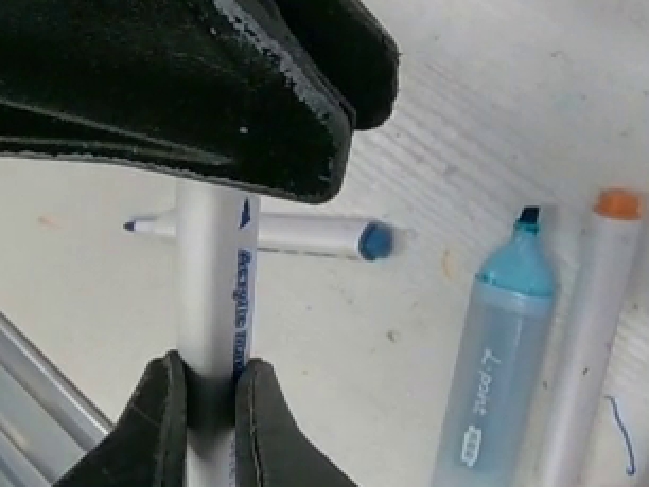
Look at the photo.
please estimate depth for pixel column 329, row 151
About 9.7 cm
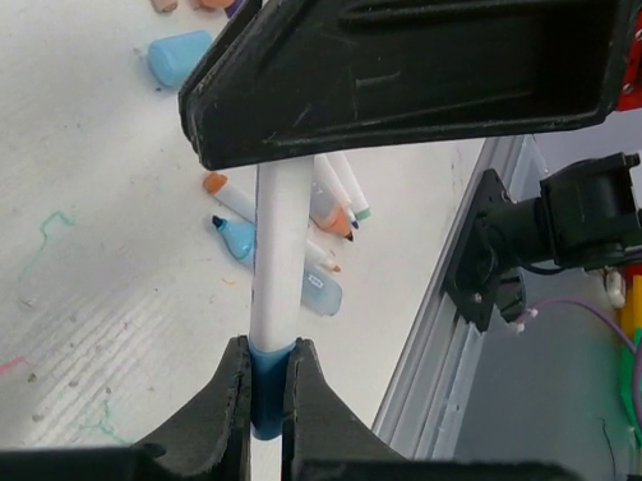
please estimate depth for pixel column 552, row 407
About 56.2 cm
